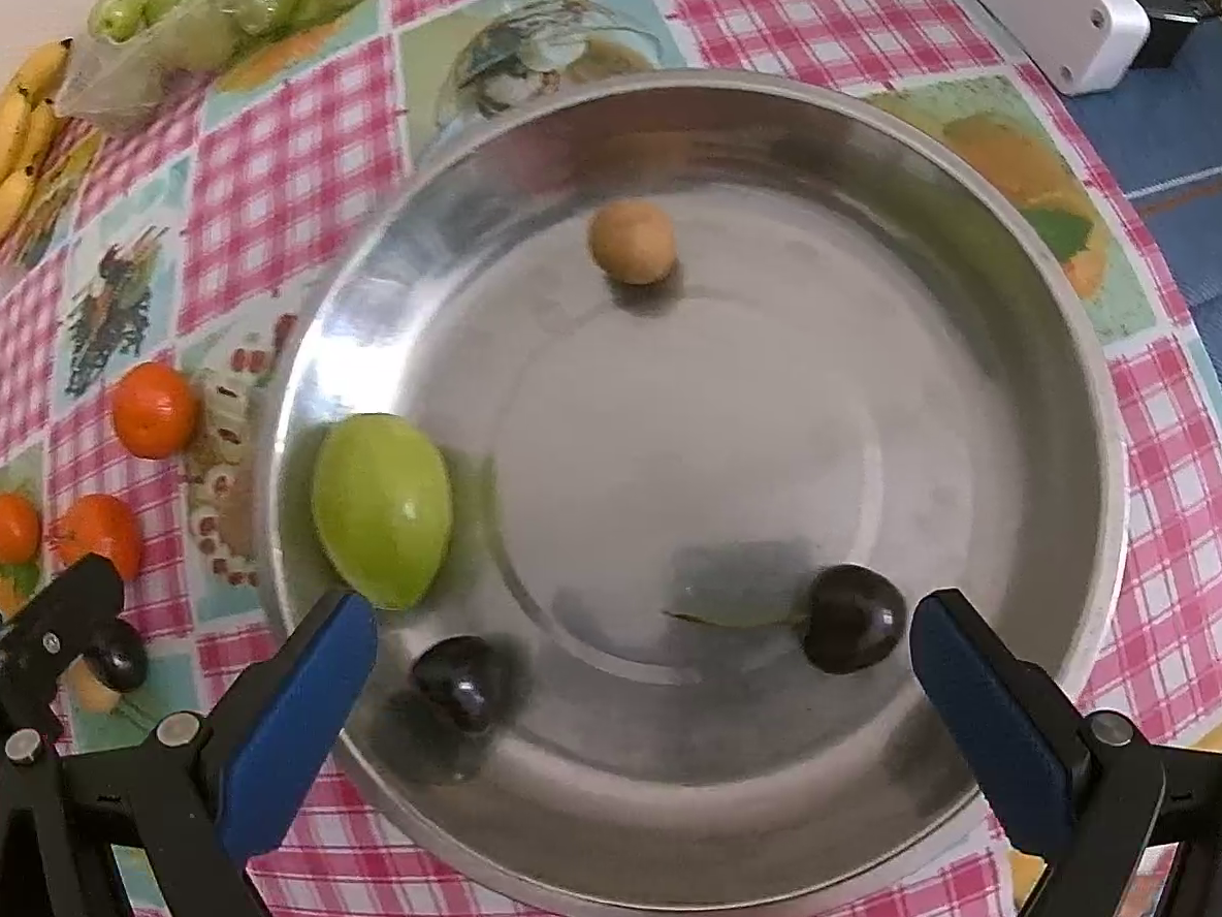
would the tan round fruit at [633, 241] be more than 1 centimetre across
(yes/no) Yes.
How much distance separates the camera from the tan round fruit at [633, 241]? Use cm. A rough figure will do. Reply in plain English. The depth is 17 centimetres.
